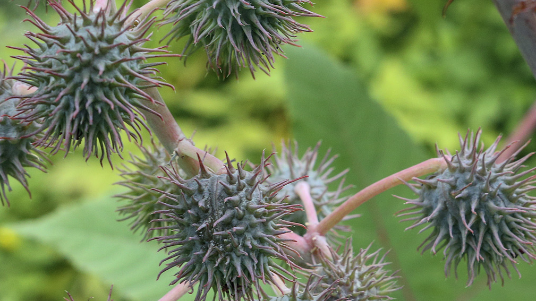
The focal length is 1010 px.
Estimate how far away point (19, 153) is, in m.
0.19
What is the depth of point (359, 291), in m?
0.18
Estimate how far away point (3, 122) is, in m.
0.19
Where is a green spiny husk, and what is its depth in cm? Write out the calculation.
Position in the image: (90, 80)
Edge pixels: (84, 154), (94, 12)
Size in pixels = √((94 − 84)² + (154 − 12)²) = 142 px
Physical size ≈ 2.4 cm
Distance = focal length × physical size / size in pixels = 1010 × 2.4 / 142 = 17.1 cm
